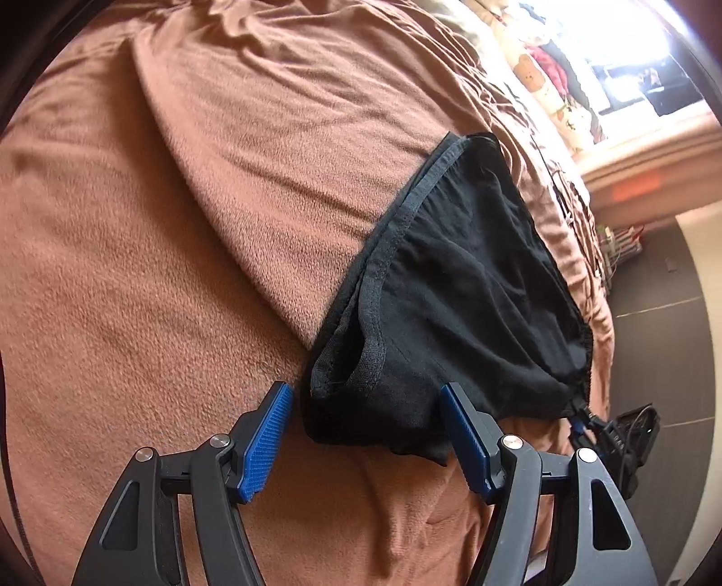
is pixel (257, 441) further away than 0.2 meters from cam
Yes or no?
no
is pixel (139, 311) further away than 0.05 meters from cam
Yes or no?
yes
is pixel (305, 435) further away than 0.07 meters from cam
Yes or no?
yes
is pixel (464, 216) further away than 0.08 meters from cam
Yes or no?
yes
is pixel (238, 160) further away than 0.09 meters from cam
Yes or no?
yes
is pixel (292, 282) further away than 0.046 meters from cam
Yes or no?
yes
